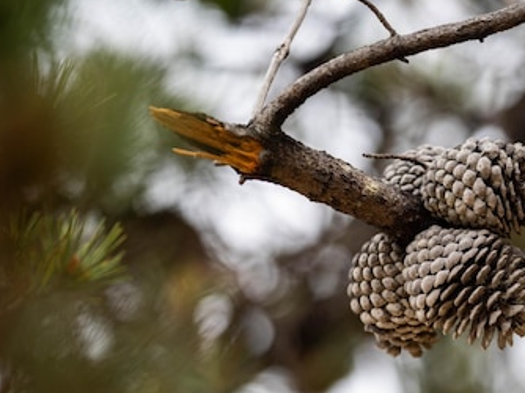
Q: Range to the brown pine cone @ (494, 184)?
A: 80.5 cm.
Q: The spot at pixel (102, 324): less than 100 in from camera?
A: Yep.
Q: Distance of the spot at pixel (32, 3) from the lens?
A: 98.3 cm.
